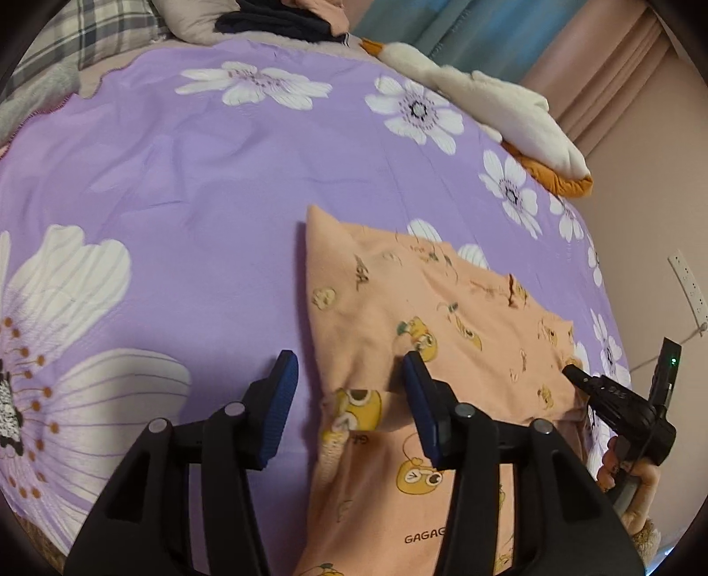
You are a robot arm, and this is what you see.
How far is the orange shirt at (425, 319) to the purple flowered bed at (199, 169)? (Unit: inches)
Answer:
About 7.6 in apart.
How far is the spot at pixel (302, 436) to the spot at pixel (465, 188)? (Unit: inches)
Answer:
About 16.8 in apart.
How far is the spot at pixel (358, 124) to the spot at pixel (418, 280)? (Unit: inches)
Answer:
About 11.8 in apart.
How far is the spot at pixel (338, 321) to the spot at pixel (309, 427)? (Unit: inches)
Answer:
About 2.1 in apart.
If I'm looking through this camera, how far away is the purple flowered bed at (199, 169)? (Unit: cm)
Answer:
The purple flowered bed at (199, 169) sits about 16.9 cm away.
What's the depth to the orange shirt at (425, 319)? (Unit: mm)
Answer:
145 mm or so.
